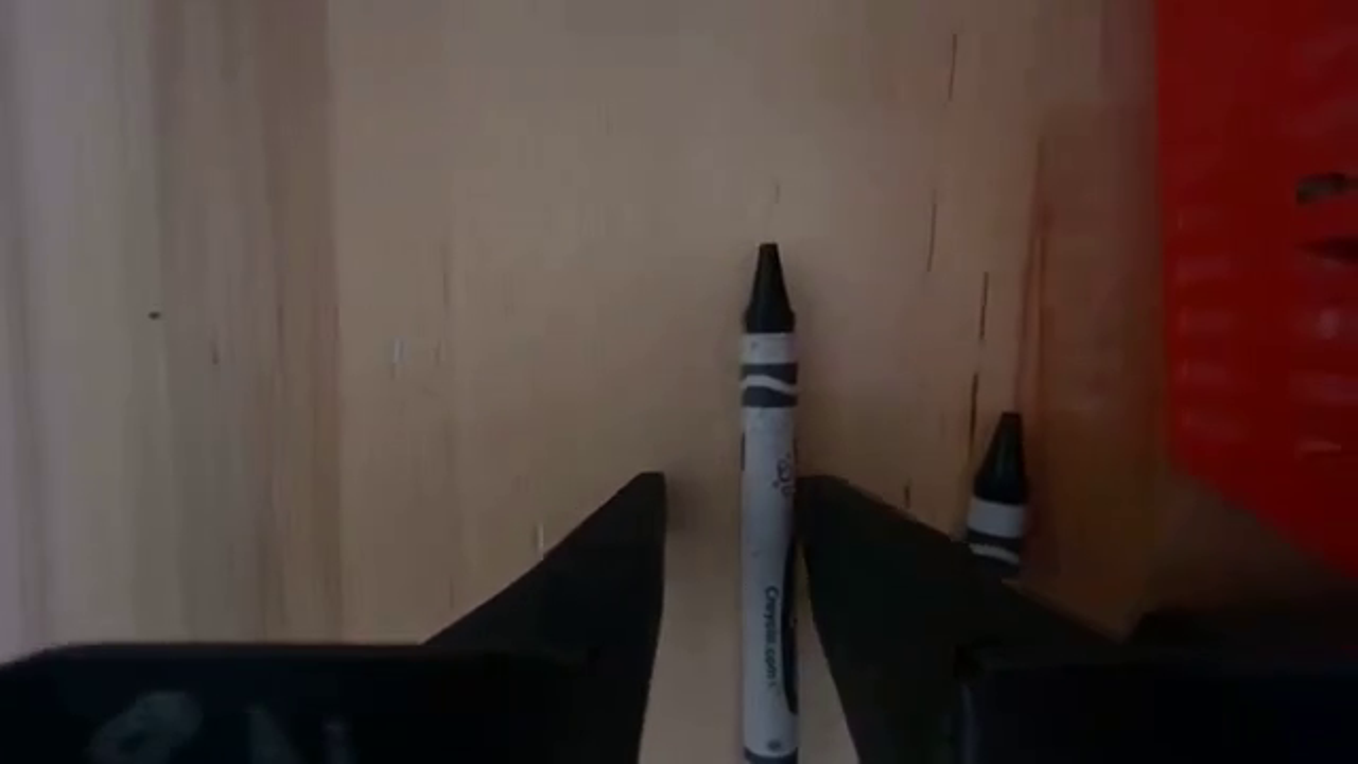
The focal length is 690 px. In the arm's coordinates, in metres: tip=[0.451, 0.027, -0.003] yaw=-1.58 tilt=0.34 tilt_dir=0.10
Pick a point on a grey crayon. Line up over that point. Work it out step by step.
Grey crayon: at (771, 321)
Spot straight below the gripper: (747, 507)
Gap right in the picture: about 0.003 m
Gap up in the picture: about 0.028 m
Picture right, in the arm's axes = (cos(yaw), sin(yaw)) = (cos(-1.58), sin(-1.58)) = (-0.009, -1.000)
Picture up, in the arm's axes = (-sin(yaw), cos(yaw)) = (1.000, -0.009)
Move = gap right * picture right + gap up * picture up = 0.003 * (-0.009, -1.000) + 0.028 * (1.000, -0.009) = (0.028, -0.003) m
Goal = tip + move = (0.451, 0.027) + (0.028, -0.003) = (0.479, 0.024) m
Distance to move = sqrt(0.028^2 + (-0.003)^2) = 0.028 m
Lined up already (within 0.02 m)? 0.028 >= 0.02, so no
